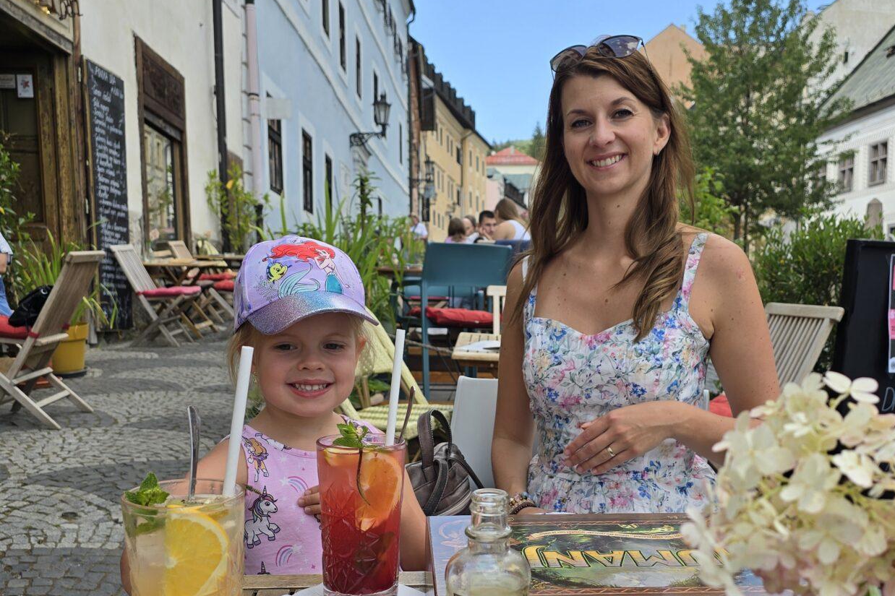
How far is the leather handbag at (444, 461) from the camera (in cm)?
222.3
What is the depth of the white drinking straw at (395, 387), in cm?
134.9
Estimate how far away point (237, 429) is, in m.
1.088
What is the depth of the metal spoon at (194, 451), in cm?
108.3
